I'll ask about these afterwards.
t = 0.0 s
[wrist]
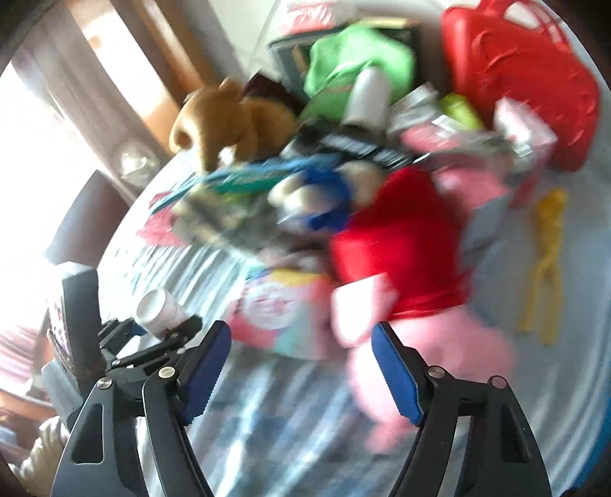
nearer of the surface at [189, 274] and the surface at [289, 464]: the surface at [289, 464]
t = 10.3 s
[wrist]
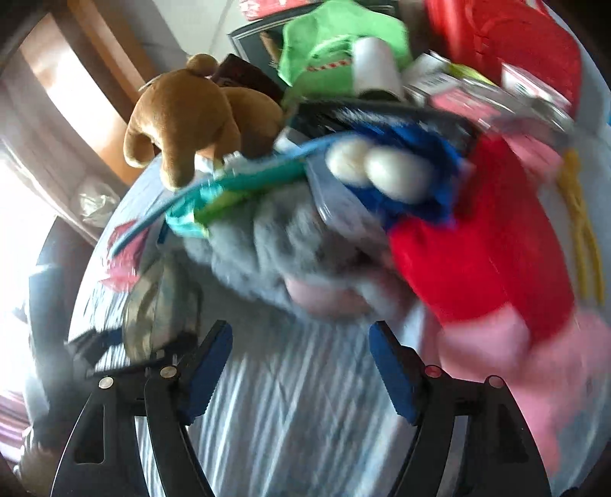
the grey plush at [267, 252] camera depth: 0.14 m
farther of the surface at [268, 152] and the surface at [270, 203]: the surface at [268, 152]
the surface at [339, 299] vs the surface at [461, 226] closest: the surface at [461, 226]
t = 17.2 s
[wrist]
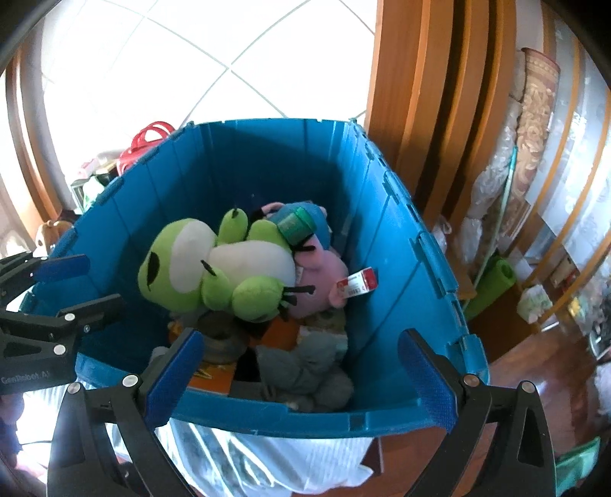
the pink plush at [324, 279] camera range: 0.33 m
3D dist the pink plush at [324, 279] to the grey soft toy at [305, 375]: 0.13 m
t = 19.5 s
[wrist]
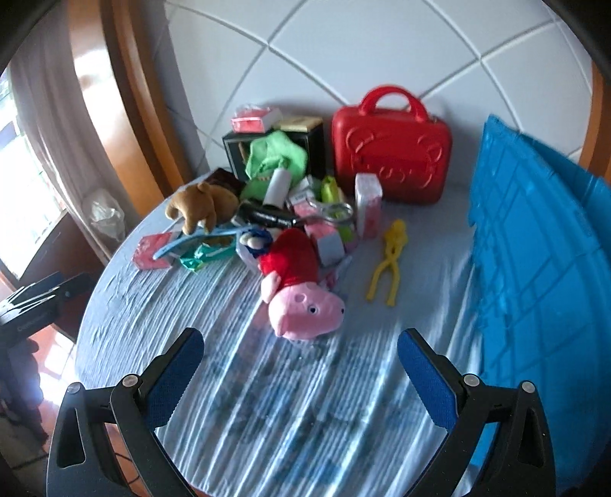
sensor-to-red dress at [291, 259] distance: 0.38 m
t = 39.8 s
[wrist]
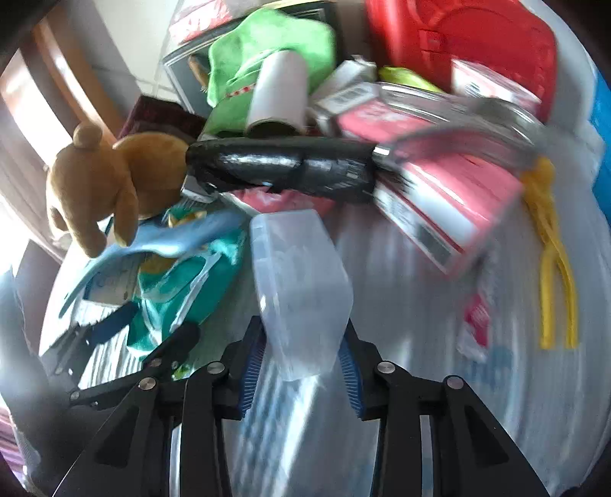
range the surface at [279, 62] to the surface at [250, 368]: 0.23 m
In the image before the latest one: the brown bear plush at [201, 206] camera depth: 0.46 m
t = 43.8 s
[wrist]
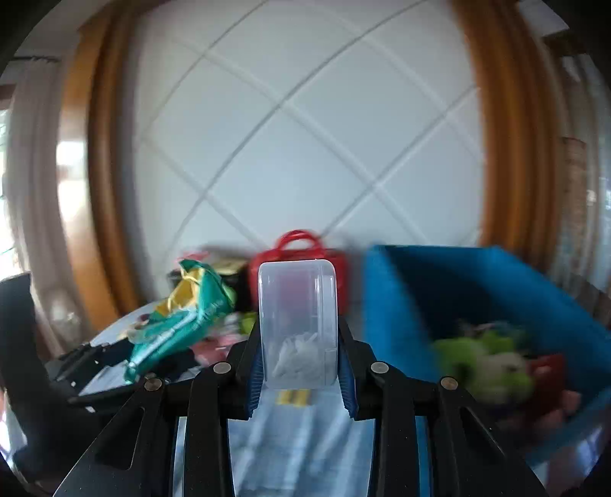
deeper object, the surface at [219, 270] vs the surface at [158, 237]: the surface at [158, 237]
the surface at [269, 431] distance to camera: 0.39 m
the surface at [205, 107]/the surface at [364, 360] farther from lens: the surface at [205, 107]
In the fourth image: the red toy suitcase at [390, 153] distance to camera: 0.47 m
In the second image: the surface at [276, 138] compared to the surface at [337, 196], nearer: the surface at [337, 196]
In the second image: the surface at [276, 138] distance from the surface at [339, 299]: 0.17 m
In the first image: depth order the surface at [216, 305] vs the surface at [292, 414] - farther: the surface at [216, 305]
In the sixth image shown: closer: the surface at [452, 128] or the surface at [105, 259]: the surface at [452, 128]
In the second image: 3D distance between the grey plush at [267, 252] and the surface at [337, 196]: 0.05 m
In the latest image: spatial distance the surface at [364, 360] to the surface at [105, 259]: 1.14 m
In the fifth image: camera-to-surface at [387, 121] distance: 0.11 m
